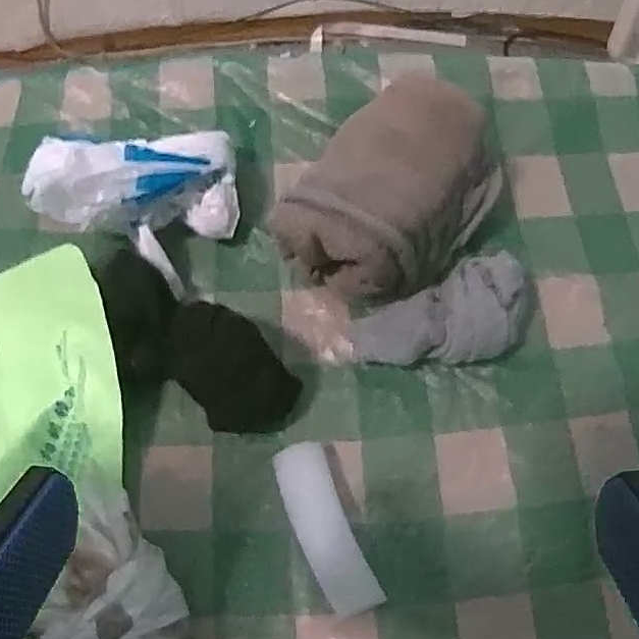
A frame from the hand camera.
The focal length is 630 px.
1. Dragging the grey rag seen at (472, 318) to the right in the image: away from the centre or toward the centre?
away from the centre
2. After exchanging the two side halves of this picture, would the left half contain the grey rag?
yes
